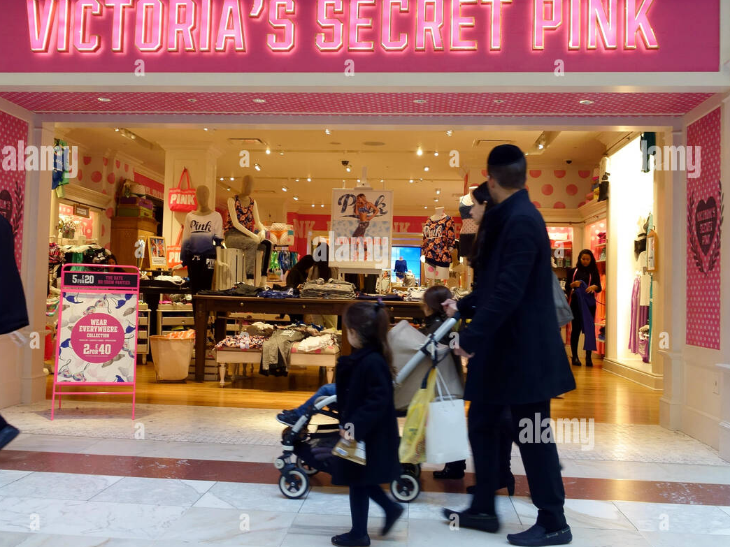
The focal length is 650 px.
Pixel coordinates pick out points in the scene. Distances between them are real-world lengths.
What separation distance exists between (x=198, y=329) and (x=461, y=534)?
15.9 feet

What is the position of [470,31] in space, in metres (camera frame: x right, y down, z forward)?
(0.75, -1.73, 4.67)

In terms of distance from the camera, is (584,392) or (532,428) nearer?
(532,428)

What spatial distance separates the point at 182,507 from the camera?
3.04m

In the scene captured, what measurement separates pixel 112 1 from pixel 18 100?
4.08 feet

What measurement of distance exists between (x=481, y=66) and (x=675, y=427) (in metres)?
3.22

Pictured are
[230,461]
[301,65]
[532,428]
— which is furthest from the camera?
[301,65]

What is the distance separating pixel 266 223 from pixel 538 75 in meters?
16.9

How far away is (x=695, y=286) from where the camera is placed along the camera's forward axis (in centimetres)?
501

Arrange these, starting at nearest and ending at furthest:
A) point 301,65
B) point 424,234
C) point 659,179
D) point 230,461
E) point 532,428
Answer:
point 532,428 < point 230,461 < point 301,65 < point 659,179 < point 424,234

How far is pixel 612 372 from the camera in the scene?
948 cm

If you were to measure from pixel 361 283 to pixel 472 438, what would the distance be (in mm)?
5477

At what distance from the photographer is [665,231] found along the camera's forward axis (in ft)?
18.1

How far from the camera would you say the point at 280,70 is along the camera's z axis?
4.76m

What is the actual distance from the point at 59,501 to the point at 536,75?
3.95m

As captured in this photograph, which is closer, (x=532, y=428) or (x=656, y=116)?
(x=532, y=428)

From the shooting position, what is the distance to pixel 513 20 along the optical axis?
466 centimetres

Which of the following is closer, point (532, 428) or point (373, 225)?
point (532, 428)

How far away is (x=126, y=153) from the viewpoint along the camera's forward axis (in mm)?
13225

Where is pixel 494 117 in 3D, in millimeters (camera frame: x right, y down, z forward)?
(1080, -1305, 5467)

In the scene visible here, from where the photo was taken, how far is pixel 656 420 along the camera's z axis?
226 inches

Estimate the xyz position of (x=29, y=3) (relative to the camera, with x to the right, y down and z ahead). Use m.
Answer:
(-2.54, -2.04, 4.89)

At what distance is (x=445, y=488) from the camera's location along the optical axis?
11.7 ft
